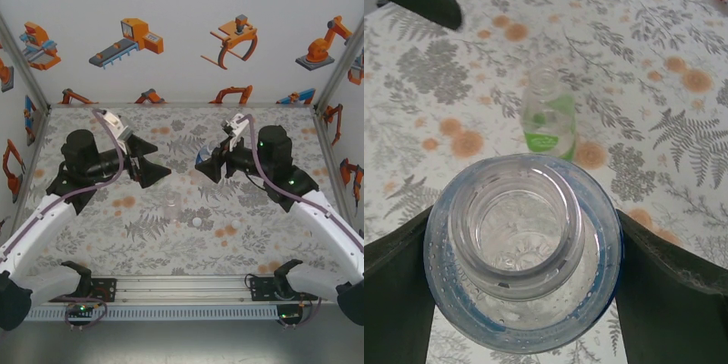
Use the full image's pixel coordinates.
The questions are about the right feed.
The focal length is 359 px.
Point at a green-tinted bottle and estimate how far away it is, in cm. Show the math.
Pixel: (549, 117)
Edges: (521, 112), (575, 112)
Apparent size = 575 - 521 = 54 px
Actual size ≈ 6.0 cm
Depth = focal length * actual size / apparent size = 359 * 6.0 / 54 = 39.9 cm
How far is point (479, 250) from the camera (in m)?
0.102
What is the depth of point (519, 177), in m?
0.110
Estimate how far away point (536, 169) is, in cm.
10.9
